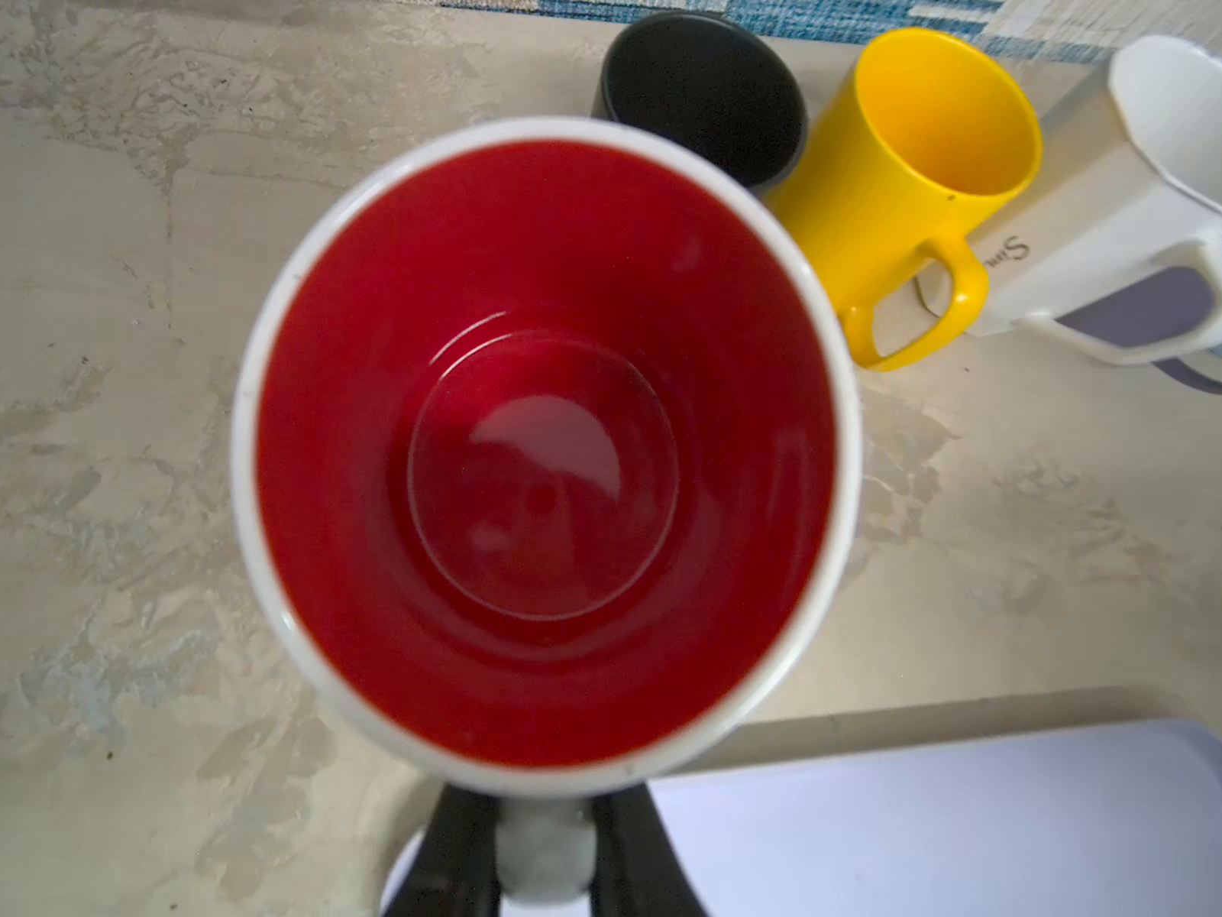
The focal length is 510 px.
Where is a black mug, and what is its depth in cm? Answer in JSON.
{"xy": [694, 81], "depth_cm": 21.8}
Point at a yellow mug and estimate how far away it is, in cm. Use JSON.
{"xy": [923, 150], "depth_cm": 24.4}
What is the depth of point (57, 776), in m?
0.18
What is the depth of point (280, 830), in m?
0.19
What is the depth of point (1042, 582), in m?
0.26
